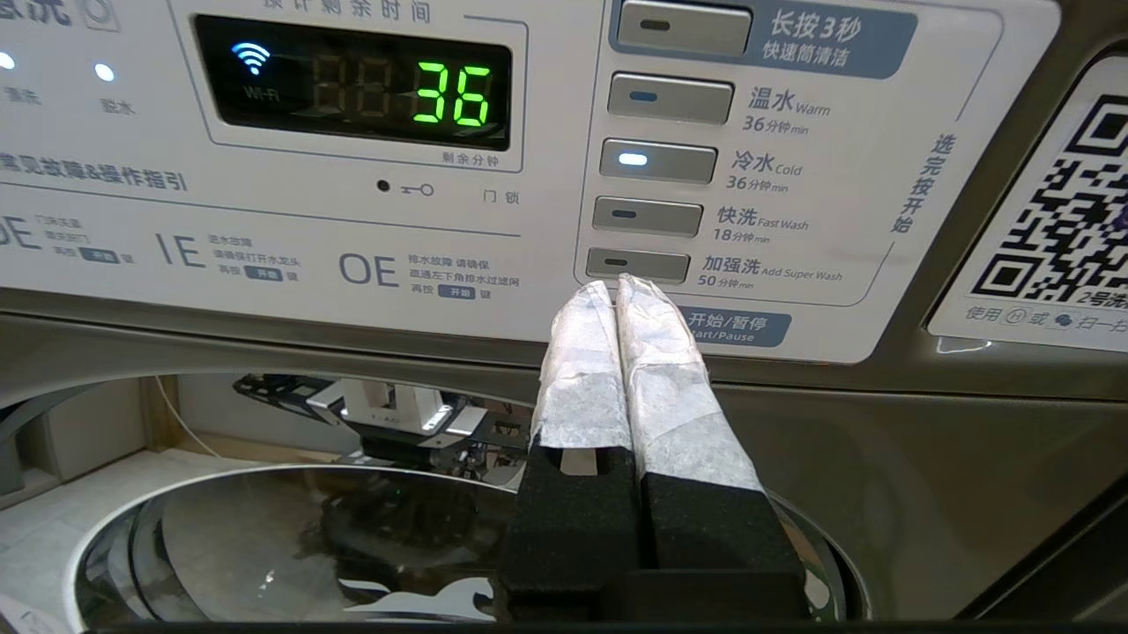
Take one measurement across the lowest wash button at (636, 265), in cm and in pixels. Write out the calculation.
Physical size ≈ 2.6 cm
Opposite edges: (587, 262), (686, 270)
Size in the image = √((686 − 587)² + (270 − 262)²) = 99 px
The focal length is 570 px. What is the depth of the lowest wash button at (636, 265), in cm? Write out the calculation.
Depth = focal length × physical size ÷ size in the image = 570 × 2.6 ÷ 99 = 15.0 cm
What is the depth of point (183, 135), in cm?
13.0
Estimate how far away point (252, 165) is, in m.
0.13
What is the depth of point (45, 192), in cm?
14.1
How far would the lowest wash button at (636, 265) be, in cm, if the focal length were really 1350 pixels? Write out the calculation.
Depth = focal length × physical size ÷ size in the image = 1350 × 2.6 ÷ 99 = 35.5 cm
